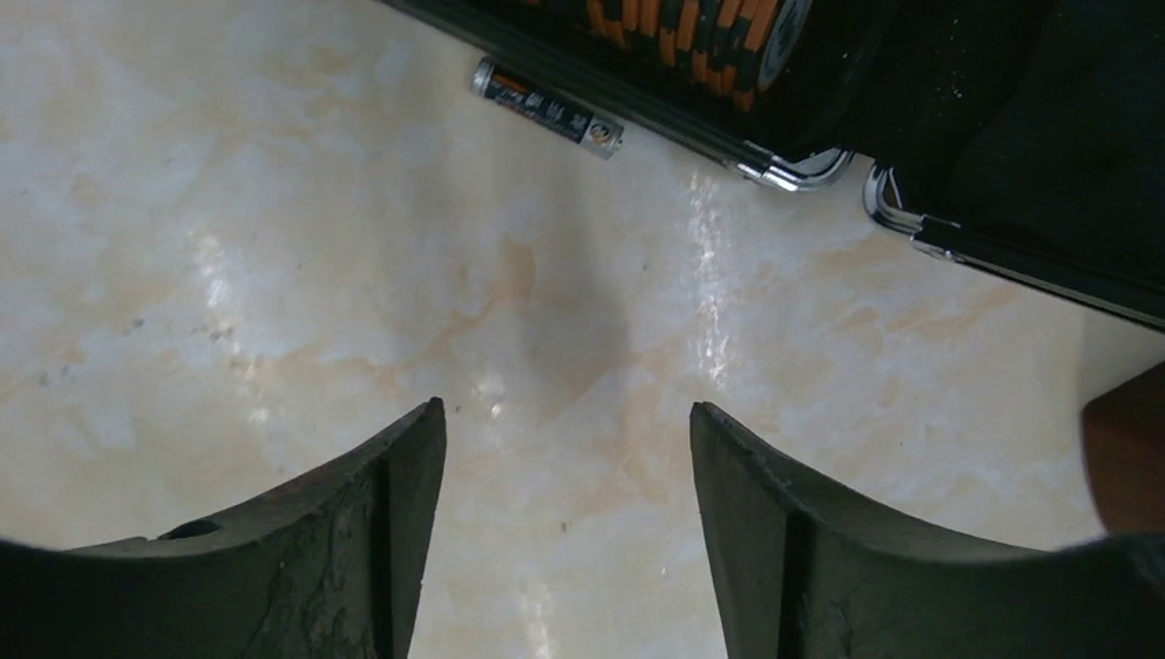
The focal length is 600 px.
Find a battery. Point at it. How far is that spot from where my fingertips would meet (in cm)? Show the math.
Where the fingertips would meet: at (567, 415), depth ≈ 14.9 cm
Battery: at (503, 88), depth ≈ 15.7 cm
Forward = object depth − fingertip depth = 15.7 − 14.9 = 0.8 cm
Right of the fingertips ≈ -1.7 cm
Down from the fingertips ≈ -8.5 cm
Total distance = √(forward² + right² + down²) = √(0.8² + (-1.7)² + (-8.5)²) = 8.7 cm
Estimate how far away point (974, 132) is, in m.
0.133
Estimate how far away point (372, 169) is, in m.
0.168
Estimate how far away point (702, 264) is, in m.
0.183
